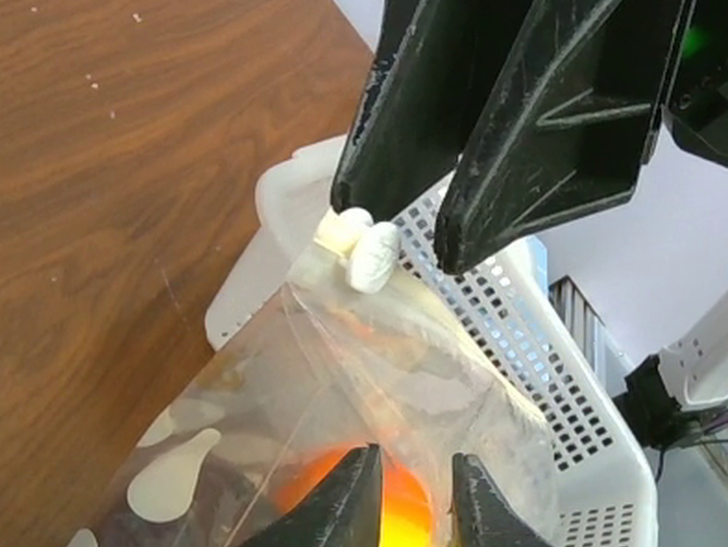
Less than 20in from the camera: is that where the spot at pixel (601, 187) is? Yep
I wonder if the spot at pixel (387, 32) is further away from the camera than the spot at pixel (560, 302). Nope
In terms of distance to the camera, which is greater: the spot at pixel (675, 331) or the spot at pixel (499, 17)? spot at pixel (675, 331)
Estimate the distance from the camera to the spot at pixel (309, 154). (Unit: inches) 15.3
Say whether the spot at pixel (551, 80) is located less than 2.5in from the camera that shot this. Nope
